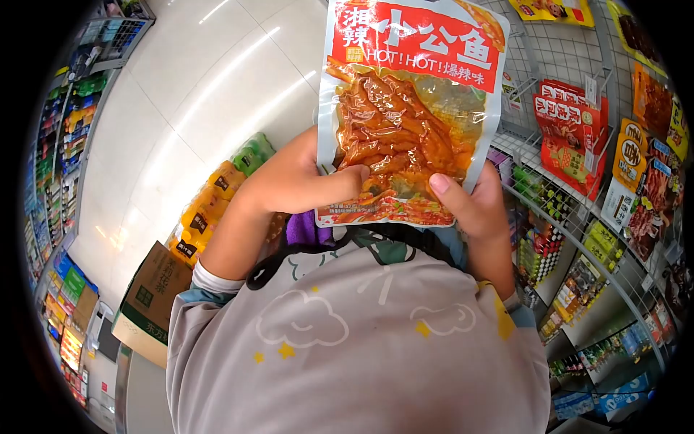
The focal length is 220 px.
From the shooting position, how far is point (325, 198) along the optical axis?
162 mm

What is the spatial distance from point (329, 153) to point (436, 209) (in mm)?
117

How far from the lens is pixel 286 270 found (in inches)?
9.97

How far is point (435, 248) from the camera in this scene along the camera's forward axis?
11.26 inches

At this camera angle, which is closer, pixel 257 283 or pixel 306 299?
pixel 257 283

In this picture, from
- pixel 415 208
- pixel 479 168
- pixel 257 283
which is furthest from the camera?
pixel 415 208

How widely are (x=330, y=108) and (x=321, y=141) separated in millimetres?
28

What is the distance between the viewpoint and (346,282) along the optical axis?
222 mm

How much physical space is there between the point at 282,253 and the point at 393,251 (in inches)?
5.08

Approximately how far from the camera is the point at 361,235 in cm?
27.2

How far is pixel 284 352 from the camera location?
158 mm

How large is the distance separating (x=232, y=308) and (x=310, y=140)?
20.7 centimetres

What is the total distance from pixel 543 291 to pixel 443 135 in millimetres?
1898

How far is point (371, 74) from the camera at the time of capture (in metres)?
0.145

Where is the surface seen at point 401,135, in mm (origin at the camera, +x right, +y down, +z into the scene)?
(29, -64, 163)

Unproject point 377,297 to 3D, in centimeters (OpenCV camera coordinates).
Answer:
(1.4, 8.4, 22.4)

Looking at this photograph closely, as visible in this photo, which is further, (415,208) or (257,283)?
(415,208)

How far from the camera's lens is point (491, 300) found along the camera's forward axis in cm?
24.0

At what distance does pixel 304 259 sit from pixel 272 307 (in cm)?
8.6

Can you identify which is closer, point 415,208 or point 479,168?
point 479,168

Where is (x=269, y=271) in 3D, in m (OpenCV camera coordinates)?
(-0.075, 0.044, 0.163)

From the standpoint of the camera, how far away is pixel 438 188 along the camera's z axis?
18.0 centimetres

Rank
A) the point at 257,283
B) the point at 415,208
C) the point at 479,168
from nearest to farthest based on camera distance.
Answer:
the point at 257,283 < the point at 479,168 < the point at 415,208
